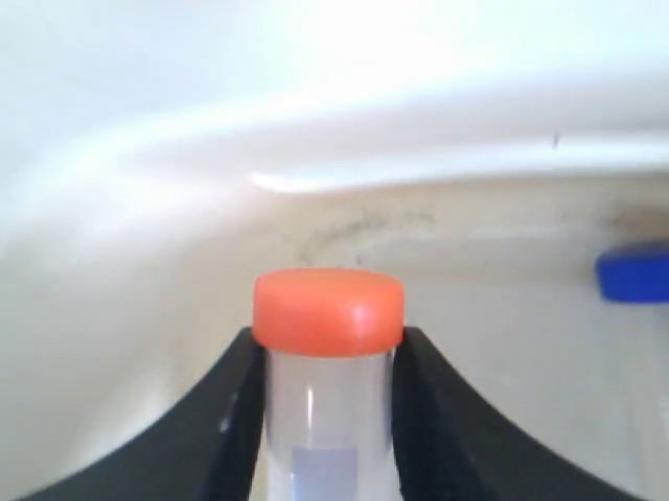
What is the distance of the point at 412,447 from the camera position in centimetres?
7.2

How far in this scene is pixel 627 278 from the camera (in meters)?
0.16

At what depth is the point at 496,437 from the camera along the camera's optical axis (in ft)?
0.23

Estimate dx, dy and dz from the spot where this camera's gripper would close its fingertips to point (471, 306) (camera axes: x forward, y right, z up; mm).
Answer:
(71, 52, 3)

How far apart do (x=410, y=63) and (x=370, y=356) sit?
133 mm

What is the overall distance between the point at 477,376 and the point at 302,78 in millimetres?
135

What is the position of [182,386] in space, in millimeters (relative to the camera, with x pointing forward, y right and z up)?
(243, -71, -74)

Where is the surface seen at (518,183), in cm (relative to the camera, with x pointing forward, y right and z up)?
(18.7, 6.7, 1.7)

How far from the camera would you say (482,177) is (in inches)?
7.54

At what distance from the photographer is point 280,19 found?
215mm

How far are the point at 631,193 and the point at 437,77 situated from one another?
7.8cm

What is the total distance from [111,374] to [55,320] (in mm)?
45

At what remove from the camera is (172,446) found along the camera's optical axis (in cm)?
6.7

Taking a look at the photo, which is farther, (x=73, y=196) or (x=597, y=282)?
(x=73, y=196)

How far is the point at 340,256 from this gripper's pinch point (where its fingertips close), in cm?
9.5

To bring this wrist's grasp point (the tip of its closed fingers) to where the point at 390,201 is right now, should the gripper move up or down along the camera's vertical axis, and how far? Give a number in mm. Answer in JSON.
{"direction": "up", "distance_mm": 43}

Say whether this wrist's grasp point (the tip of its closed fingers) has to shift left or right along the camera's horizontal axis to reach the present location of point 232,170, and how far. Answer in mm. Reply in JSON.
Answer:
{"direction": "left", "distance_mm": 45}

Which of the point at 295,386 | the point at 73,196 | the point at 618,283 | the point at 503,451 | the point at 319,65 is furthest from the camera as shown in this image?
the point at 73,196

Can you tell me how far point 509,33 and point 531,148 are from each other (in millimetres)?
41

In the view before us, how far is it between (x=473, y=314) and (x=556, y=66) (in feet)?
0.30

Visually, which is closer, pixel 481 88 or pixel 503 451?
pixel 503 451

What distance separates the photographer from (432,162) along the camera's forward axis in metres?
0.20

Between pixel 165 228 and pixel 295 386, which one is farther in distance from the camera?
pixel 165 228

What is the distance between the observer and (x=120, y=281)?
0.845 ft

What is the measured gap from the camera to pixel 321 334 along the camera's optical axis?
0.310 ft

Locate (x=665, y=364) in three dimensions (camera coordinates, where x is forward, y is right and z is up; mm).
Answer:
(168, 107, -44)

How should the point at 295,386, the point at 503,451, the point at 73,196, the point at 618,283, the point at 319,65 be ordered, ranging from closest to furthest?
the point at 503,451
the point at 295,386
the point at 618,283
the point at 319,65
the point at 73,196
